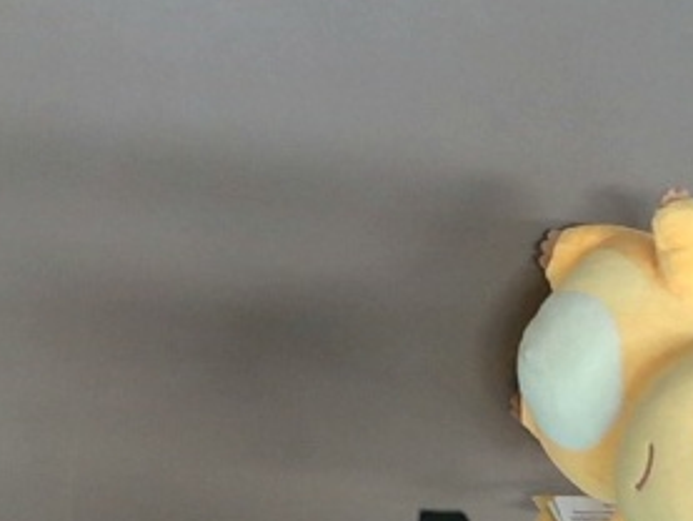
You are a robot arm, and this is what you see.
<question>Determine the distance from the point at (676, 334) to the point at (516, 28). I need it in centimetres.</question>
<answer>18.9</answer>
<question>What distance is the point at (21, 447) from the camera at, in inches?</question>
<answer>24.0</answer>
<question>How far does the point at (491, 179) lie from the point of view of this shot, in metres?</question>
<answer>0.602</answer>
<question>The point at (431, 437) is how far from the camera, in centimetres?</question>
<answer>64.6</answer>
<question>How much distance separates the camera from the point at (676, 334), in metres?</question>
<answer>0.515</answer>
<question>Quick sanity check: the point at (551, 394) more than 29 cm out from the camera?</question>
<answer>Yes.</answer>
